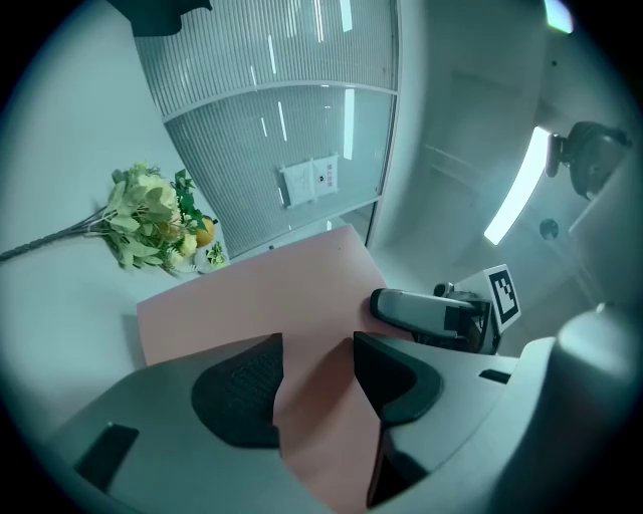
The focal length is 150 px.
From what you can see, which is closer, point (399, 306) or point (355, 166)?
point (399, 306)

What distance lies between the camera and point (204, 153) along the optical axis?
639mm

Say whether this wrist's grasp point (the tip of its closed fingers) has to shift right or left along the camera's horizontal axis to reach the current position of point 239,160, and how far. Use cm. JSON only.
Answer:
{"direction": "left", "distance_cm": 50.5}

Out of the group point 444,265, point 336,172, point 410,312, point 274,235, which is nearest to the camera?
point 410,312

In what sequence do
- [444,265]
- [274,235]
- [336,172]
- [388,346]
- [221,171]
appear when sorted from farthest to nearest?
[444,265]
[274,235]
[336,172]
[221,171]
[388,346]

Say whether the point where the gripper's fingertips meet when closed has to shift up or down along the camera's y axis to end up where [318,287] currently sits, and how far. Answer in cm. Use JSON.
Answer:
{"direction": "up", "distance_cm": 3.2}

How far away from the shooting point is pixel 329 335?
10.3cm

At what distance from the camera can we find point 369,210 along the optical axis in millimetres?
1914

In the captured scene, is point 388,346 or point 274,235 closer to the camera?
point 388,346

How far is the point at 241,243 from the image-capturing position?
1208 millimetres

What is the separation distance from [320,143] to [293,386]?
4.245 ft

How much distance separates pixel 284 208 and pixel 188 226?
3.485 feet

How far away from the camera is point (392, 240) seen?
107.71 inches

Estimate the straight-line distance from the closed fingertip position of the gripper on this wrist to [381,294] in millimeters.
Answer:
48

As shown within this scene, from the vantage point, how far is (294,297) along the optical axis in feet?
0.367

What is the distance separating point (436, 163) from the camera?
1.489 m

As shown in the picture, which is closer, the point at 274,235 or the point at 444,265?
the point at 274,235

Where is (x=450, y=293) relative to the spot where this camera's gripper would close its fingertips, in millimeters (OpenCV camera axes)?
(154, -12, 41)

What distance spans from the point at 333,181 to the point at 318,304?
135.1 cm

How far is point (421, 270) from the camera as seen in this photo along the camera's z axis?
233.1 cm

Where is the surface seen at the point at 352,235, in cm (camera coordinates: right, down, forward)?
(2.9, -2.2, 13.1)

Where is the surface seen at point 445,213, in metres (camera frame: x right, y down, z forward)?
(1.846, -0.692, 1.802)

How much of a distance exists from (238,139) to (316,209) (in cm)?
86.1

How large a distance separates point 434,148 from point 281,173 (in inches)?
74.47

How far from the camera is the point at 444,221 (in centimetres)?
188.9

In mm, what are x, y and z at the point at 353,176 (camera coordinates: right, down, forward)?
(319, -803, 1320)

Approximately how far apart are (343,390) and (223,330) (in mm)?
100
